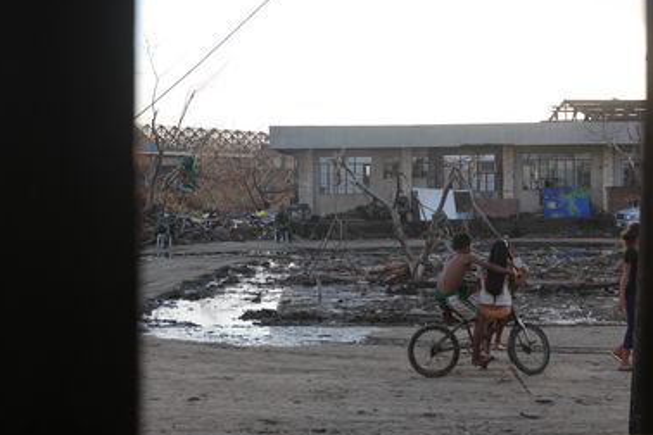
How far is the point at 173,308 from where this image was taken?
15.8m

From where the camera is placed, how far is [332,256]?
2544cm

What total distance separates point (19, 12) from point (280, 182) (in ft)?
143

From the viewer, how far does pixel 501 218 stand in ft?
112

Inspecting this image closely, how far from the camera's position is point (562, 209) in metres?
34.6

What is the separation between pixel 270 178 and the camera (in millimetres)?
43468

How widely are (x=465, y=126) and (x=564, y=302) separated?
834 inches

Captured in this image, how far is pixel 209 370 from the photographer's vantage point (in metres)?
9.55

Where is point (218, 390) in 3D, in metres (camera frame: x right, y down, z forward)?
(-1.09, 1.76, 8.42)

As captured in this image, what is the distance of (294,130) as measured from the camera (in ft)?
120

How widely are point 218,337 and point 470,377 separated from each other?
476 cm

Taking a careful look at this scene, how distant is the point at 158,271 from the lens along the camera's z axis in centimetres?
2219

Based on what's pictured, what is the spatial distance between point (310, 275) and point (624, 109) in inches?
846

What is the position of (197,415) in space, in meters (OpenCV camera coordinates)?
(-1.14, 1.75, 7.36)

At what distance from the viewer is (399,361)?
32.6 feet

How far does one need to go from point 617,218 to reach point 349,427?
27.6 m

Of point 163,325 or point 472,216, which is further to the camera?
point 472,216

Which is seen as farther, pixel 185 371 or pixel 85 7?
pixel 185 371

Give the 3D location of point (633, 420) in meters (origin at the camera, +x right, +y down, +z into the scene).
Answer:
(1.96, 1.30, 5.14)

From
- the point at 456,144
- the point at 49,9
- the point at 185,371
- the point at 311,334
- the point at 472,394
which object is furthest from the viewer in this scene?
the point at 456,144

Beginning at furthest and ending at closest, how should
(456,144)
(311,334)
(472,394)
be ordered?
1. (456,144)
2. (311,334)
3. (472,394)

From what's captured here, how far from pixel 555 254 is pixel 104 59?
79.6 feet

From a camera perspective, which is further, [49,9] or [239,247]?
[239,247]
